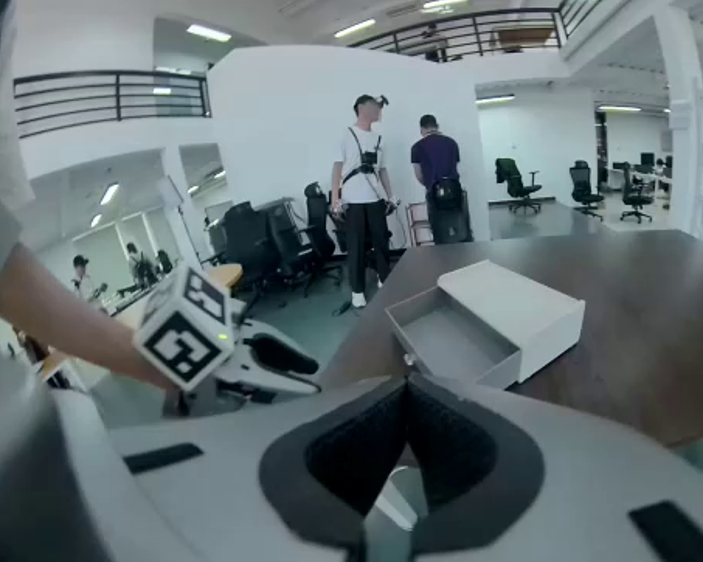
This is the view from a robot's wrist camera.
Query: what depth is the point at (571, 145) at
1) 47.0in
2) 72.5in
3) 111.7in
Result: 3
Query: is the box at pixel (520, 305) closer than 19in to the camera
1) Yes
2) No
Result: 1
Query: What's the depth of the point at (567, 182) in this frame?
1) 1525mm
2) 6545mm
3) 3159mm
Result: 3
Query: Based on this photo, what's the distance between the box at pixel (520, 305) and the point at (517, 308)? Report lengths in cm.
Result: 0.9cm
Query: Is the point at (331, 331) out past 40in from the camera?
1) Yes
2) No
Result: 1
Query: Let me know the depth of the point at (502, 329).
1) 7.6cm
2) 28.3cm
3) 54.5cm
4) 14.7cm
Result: 2
